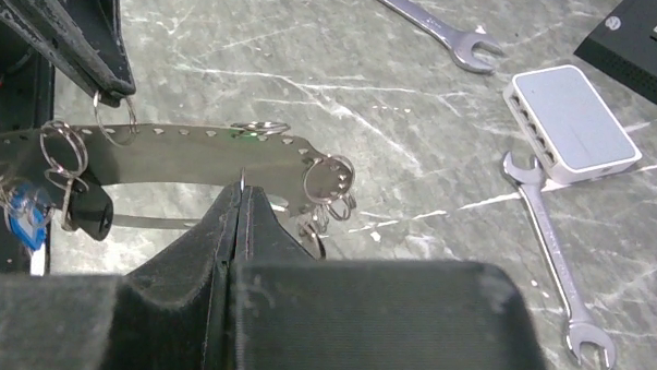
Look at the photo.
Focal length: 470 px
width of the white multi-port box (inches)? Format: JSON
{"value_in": 3.0}
